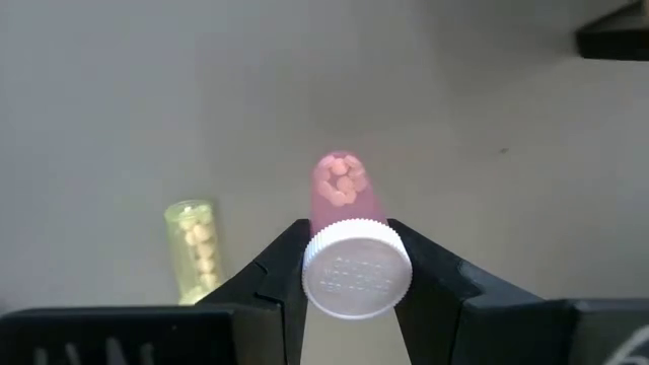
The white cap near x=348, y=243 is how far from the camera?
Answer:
7.4 cm
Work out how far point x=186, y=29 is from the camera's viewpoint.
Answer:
14.3 cm
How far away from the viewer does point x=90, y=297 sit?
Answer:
20.5 cm
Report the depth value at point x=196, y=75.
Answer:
15.1 cm
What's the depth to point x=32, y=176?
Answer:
17.3 cm
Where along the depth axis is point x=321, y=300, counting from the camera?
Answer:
8.0 cm
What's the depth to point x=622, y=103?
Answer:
15.0 cm
